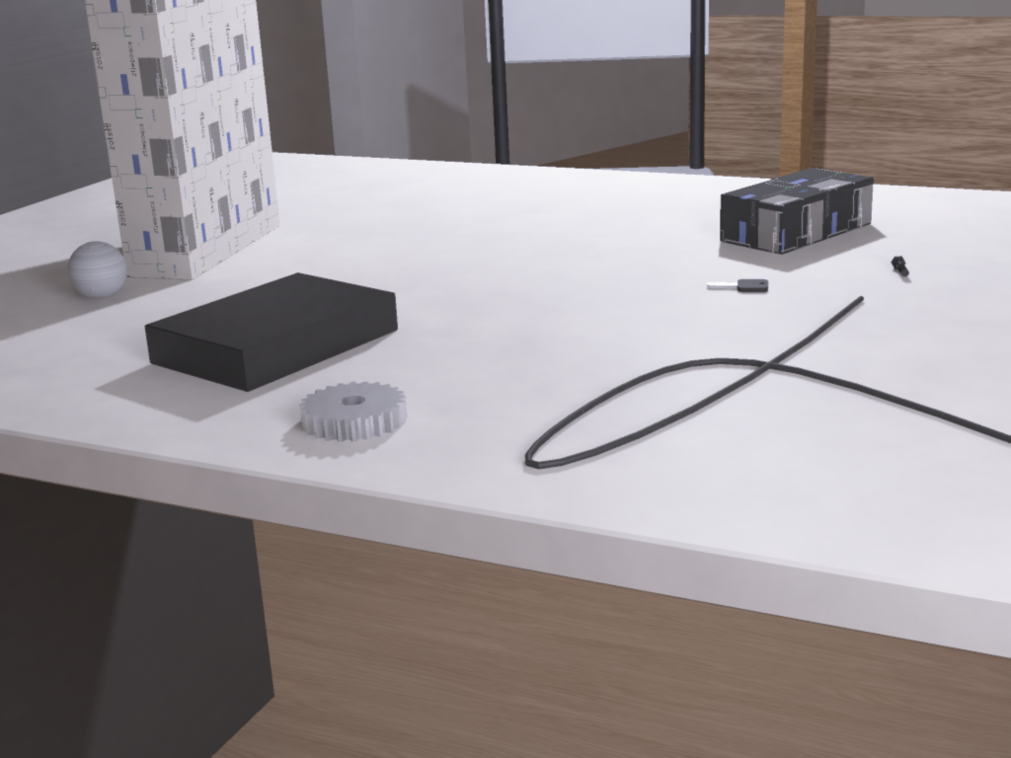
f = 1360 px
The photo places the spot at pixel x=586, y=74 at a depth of four hundred ninety-four centimetres.
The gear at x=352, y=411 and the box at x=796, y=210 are forty-five centimetres apart.
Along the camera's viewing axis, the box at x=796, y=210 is one hundred six centimetres out.
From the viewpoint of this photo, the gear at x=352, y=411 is seventy-six centimetres away.
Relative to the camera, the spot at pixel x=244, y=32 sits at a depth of one hundred thirteen centimetres.
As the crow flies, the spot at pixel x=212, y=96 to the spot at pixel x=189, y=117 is four centimetres.
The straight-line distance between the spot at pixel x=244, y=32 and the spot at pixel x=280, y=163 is thirty-five centimetres.
